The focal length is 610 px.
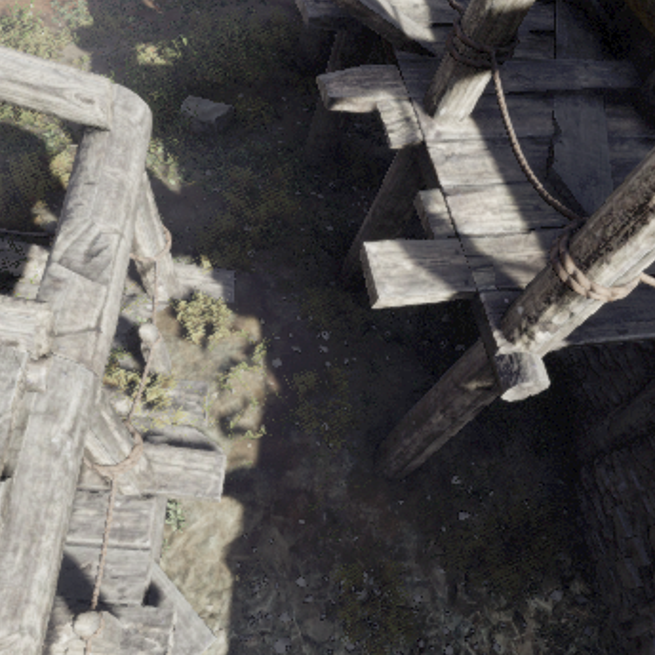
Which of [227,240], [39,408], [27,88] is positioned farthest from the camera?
[227,240]

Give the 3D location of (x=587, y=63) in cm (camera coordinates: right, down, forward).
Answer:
(247, -251, 640)

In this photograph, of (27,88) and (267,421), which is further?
(267,421)

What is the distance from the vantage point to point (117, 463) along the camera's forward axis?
4.94 m

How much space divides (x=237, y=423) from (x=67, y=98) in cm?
347

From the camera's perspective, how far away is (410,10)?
21.0 feet

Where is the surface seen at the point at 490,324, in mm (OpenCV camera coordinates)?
(1127, 1, 4444)

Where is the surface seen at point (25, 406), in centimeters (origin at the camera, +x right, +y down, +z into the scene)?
(-184, 48, 351)

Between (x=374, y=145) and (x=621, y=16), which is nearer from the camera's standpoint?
(x=621, y=16)

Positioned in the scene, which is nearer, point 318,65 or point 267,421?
point 267,421

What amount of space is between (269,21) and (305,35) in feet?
5.39

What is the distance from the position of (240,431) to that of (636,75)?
5263 mm

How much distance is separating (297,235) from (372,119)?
310 centimetres

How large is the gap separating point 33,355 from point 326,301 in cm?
423

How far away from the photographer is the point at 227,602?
606cm

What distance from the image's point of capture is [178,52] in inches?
393

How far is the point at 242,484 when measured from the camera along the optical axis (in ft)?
20.8

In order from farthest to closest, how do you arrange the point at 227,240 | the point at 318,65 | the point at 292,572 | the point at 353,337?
the point at 318,65
the point at 227,240
the point at 353,337
the point at 292,572

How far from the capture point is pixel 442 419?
5.36 meters

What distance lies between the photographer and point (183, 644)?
5.23 metres

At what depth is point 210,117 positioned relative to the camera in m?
9.11

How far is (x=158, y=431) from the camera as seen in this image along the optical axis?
20.4 feet

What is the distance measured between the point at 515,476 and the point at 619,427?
1220mm
